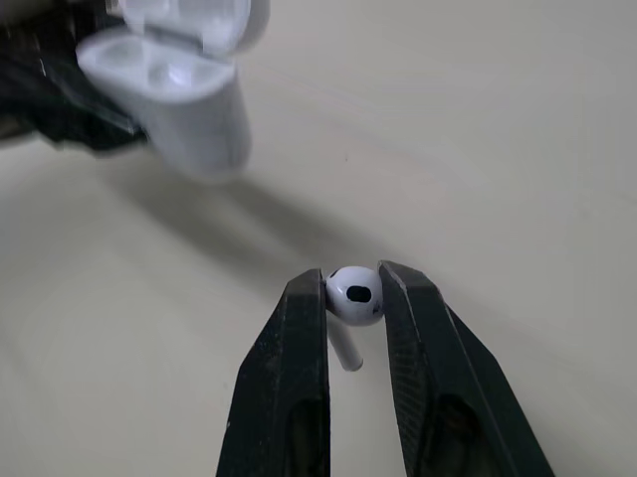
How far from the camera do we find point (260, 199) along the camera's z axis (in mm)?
249

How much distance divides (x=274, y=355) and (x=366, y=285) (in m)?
0.034

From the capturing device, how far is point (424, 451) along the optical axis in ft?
0.220

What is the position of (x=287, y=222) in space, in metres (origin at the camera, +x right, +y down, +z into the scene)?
(-0.020, -0.011, 0.236)

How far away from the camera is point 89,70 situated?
4.40 inches

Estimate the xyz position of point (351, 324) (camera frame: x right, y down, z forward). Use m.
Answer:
(0.008, 0.020, 0.094)

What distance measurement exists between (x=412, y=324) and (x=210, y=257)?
0.577 feet

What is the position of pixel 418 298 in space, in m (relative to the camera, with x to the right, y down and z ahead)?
(0.019, 0.011, 0.077)

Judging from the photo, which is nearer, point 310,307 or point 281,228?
point 310,307

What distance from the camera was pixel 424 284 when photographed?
81mm

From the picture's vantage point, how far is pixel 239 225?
0.239m

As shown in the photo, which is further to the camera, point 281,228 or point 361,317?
point 281,228

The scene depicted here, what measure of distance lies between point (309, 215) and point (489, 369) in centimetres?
18.0

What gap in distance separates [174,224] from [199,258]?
0.113ft

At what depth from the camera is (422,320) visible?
7.1 cm

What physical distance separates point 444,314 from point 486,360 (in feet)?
0.035

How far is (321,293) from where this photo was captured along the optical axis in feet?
0.266

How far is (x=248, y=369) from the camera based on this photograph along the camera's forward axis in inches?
2.65

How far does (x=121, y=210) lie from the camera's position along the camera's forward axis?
256 millimetres

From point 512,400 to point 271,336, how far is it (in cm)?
4.2
